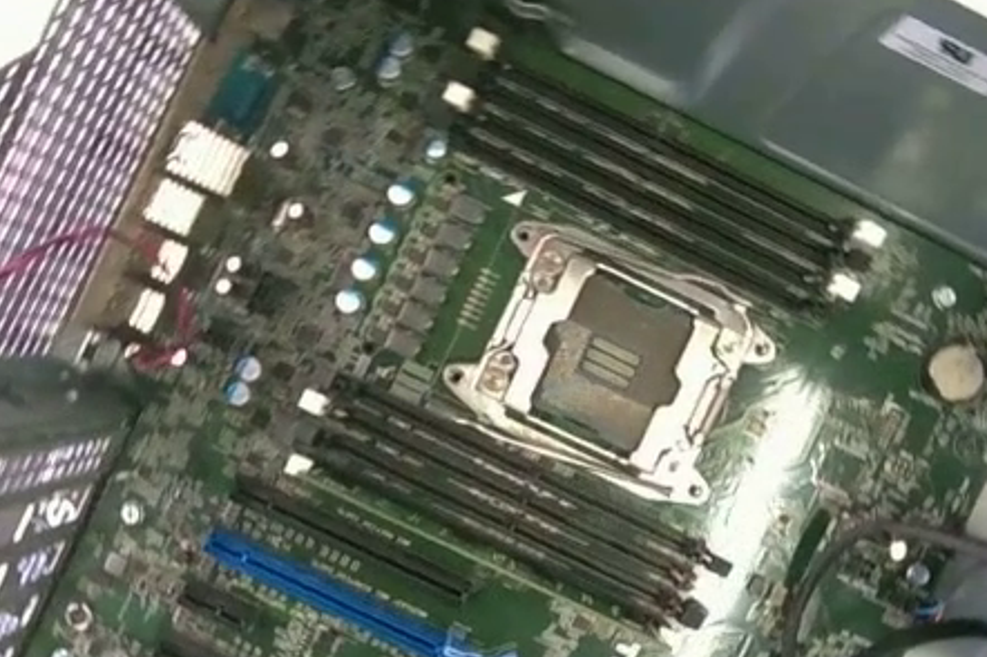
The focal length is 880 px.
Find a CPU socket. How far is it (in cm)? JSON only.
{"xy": [615, 358], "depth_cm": 31.7}
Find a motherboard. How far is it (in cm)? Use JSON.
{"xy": [525, 381], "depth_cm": 31.1}
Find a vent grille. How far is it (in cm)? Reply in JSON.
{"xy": [39, 150], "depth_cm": 22.3}
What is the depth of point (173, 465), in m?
0.316
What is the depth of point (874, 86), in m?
0.240
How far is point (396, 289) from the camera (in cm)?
31.6
